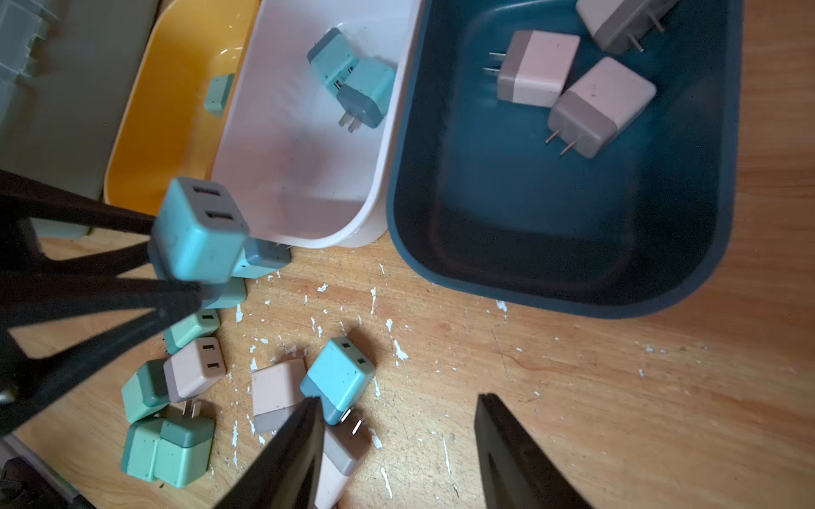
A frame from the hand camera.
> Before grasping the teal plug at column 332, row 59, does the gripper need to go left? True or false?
true
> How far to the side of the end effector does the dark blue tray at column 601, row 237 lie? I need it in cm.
right 13.6 cm
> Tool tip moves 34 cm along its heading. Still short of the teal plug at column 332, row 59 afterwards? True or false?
false
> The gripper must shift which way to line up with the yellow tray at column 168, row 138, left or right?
left
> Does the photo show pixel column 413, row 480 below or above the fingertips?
below
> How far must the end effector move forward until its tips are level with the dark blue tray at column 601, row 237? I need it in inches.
4.5 in
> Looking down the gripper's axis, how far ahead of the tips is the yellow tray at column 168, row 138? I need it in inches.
12.1 in
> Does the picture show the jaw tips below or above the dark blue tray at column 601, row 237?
below
